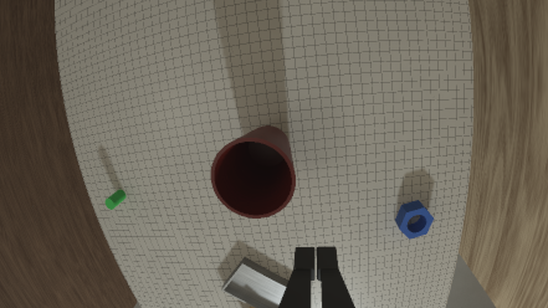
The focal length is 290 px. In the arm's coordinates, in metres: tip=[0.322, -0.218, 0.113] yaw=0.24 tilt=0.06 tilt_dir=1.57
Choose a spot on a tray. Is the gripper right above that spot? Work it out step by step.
Tray: at (256, 286)
Going straight down, the gripper lands at: (311, 152)
Error right in the image ≈ -0.081 m
Error up in the image ≈ -0.188 m
Image right, in the arm's axes = (cos(yaw), sin(yaw)) = (cos(0.24), sin(0.24)) = (0.971, 0.238)
Image up, in the arm's axes = (-sin(yaw), cos(yaw)) = (-0.238, 0.971)
Move = error right · image right + error up · image up = -0.081 · (0.971, 0.238) + (-0.188) · (-0.238, 0.971) = (-0.034, -0.202) m
Target = tip + move = (0.322, -0.218) + (-0.034, -0.202) = (0.288, -0.420) m
Length of the move = √((-0.034)² + (-0.202)²) = 0.205 m
Lined up (within 0.02 m)? 0.205 ≥ 0.02, so no
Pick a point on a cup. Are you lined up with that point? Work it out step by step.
Cup: at (255, 173)
Going straight down, the gripper lands at: (311, 152)
Error right in the image ≈ -0.059 m
Error up in the image ≈ -0.012 m
Image right, in the arm's axes = (cos(yaw), sin(yaw)) = (cos(0.24), sin(0.24)) = (0.971, 0.238)
Image up, in the arm's axes = (-sin(yaw), cos(yaw)) = (-0.238, 0.971)
Move = error right · image right + error up · image up = -0.059 · (0.971, 0.238) + (-0.012) · (-0.238, 0.971) = (-0.054, -0.026) m
Target = tip + move = (0.322, -0.218) + (-0.054, -0.026) = (0.268, -0.244) m
Length of the move = √((-0.054)² + (-0.026)²) = 0.060 m
Lined up (within 0.02 m)? 0.060 ≥ 0.02, so no
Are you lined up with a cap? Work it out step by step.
Cap: at (115, 199)
Going straight down, the gripper lands at: (311, 152)
Error right in the image ≈ -0.248 m
Error up in the image ≈ -0.045 m
Image right, in the arm's axes = (cos(yaw), sin(yaw)) = (cos(0.24), sin(0.24)) = (0.971, 0.238)
Image up, in the arm's axes = (-sin(yaw), cos(yaw)) = (-0.238, 0.971)
Move = error right · image right + error up · image up = -0.248 · (0.971, 0.238) + (-0.045) · (-0.238, 0.971) = (-0.230, -0.103) m
Target = tip + move = (0.322, -0.218) + (-0.230, -0.103) = (0.092, -0.321) m
Length of the move = √((-0.230)² + (-0.103)²) = 0.252 m
Lined up (within 0.02 m)? 0.252 ≥ 0.02, so no
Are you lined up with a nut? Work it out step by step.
Nut: at (419, 224)
Going straight down, the gripper lands at: (311, 152)
Error right in the image ≈ 0.129 m
Error up in the image ≈ -0.091 m
Image right, in the arm's axes = (cos(yaw), sin(yaw)) = (cos(0.24), sin(0.24)) = (0.971, 0.238)
Image up, in the arm's axes = (-sin(yaw), cos(yaw)) = (-0.238, 0.971)
Move = error right · image right + error up · image up = 0.129 · (0.971, 0.238) + (-0.091) · (-0.238, 0.971) = (0.147, -0.058) m
Target = tip + move = (0.322, -0.218) + (0.147, -0.058) = (0.469, -0.276) m
Length of the move = √(0.147² + (-0.058)²) = 0.158 m
Lined up (within 0.02 m)? 0.158 ≥ 0.02, so no
